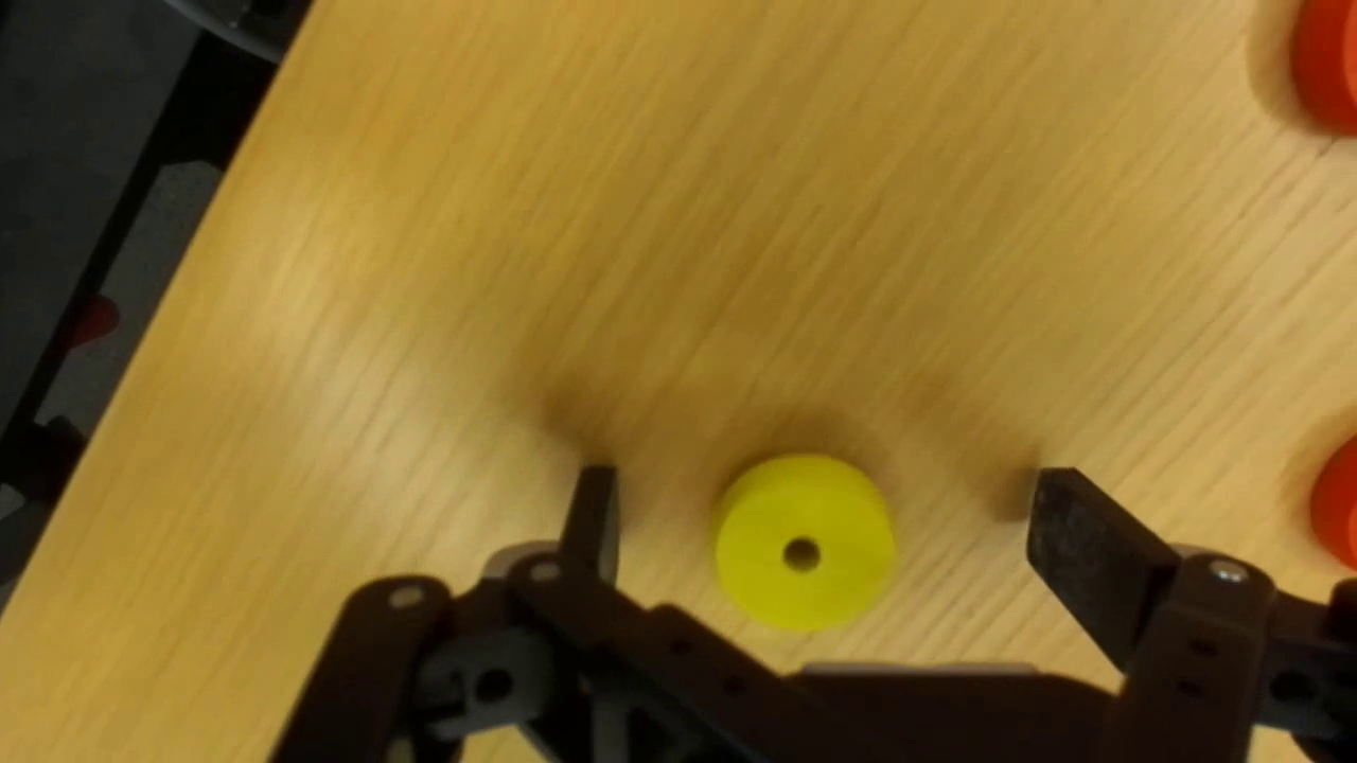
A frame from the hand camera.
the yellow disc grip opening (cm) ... 3.4
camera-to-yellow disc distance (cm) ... 14.8
